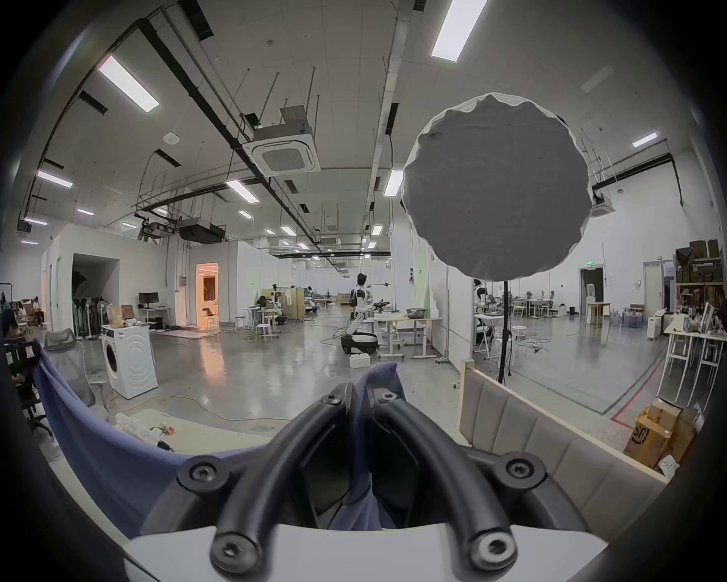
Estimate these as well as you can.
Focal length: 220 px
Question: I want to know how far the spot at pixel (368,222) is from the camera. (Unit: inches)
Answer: 335.1 inches

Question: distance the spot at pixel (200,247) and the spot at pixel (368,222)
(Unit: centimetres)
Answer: 671.3 centimetres

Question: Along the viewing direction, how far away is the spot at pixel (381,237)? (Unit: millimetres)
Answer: 8006 millimetres

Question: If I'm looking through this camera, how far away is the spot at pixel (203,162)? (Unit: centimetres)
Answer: 446.1 centimetres

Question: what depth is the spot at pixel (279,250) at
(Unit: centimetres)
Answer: 761.1 centimetres

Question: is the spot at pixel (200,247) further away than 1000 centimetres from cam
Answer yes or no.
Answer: No

